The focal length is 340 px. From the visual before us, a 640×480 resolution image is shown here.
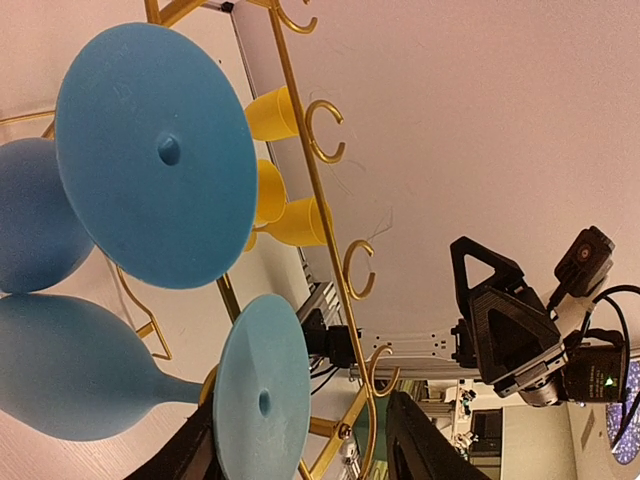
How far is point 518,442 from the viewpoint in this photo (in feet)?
11.942

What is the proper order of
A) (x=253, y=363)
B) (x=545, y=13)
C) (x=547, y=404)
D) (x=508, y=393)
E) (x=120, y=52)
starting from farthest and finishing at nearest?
(x=545, y=13) → (x=547, y=404) → (x=508, y=393) → (x=253, y=363) → (x=120, y=52)

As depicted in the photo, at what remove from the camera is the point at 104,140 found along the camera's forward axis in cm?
6.4

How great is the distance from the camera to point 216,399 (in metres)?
0.076

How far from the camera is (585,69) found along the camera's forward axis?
45.4cm

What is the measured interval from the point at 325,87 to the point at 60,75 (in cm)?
52.1

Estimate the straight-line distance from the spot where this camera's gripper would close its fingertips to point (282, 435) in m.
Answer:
0.019

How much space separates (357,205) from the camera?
76.8 centimetres

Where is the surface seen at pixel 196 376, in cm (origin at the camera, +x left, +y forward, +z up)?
(17.8, 48.2, -22.3)

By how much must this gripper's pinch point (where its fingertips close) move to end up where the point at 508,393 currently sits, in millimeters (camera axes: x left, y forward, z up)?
(-158, 126, -74)

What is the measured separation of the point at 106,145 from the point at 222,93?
39 mm

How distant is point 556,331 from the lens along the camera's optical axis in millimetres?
192

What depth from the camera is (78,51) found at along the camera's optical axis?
34.4 centimetres

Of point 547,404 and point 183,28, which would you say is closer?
point 547,404

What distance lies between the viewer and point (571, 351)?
0.766ft

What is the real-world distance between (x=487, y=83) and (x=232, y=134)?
64.5 cm

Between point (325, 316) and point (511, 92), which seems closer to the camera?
point (511, 92)

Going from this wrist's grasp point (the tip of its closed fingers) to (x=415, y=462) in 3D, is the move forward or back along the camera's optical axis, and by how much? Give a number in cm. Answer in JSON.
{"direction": "back", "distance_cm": 2.9}

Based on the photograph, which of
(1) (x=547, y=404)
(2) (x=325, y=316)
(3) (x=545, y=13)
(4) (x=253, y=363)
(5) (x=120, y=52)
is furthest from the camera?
(2) (x=325, y=316)

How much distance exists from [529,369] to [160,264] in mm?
253

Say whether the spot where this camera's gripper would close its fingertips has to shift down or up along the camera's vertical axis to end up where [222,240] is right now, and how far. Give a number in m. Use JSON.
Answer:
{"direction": "up", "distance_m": 0.051}

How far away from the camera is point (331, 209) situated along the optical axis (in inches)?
31.40

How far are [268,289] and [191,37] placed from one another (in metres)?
0.523

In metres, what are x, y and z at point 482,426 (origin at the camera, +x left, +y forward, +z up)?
(-2.629, 4.171, -2.939)

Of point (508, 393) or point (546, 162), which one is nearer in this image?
point (508, 393)

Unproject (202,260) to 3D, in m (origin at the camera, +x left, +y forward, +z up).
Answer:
(0.027, 0.083, -0.007)

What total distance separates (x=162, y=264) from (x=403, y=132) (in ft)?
2.192
